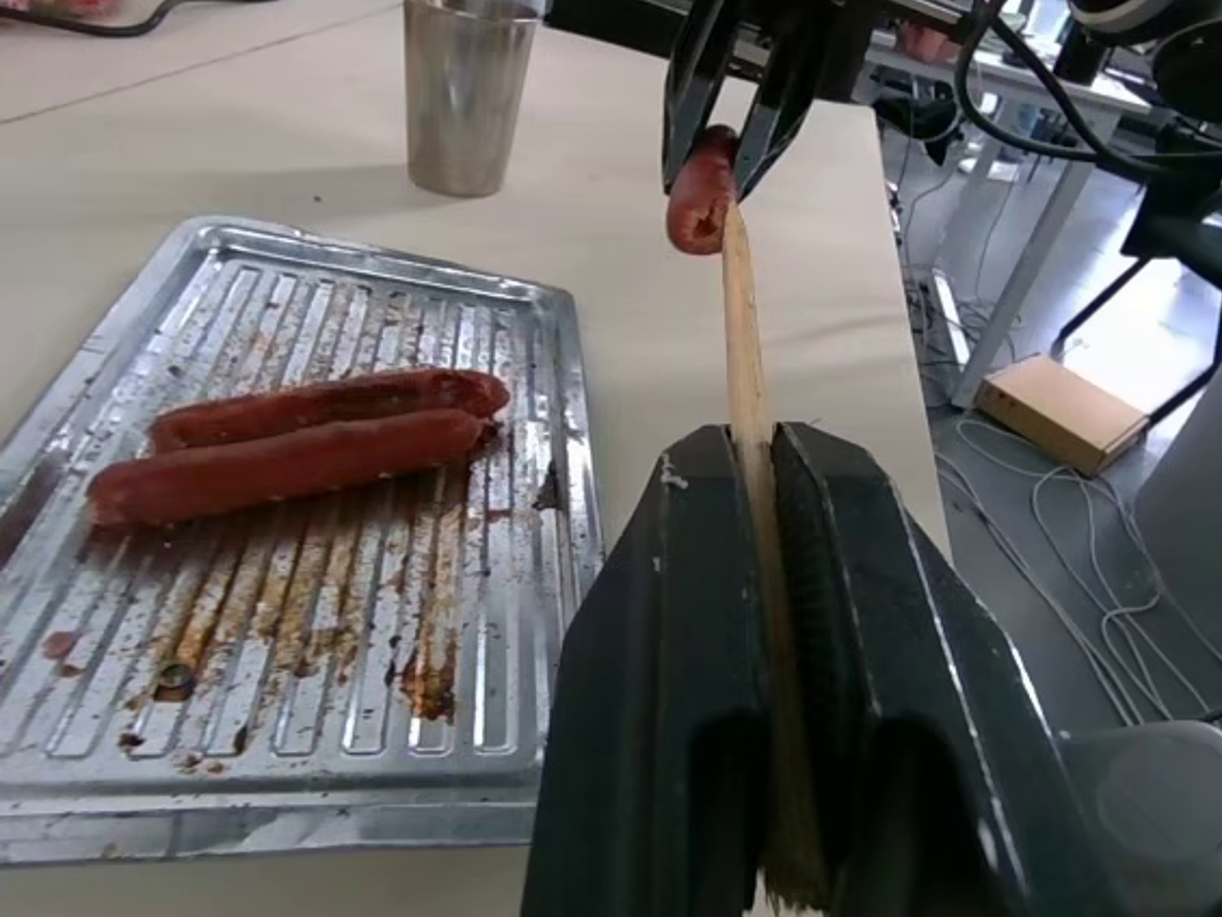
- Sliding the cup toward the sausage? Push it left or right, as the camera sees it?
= left
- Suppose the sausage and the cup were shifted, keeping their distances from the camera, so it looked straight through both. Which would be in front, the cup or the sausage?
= the sausage
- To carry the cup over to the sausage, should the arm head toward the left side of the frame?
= yes
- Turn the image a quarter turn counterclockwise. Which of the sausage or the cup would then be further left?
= the cup
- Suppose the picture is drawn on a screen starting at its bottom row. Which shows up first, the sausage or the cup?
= the sausage
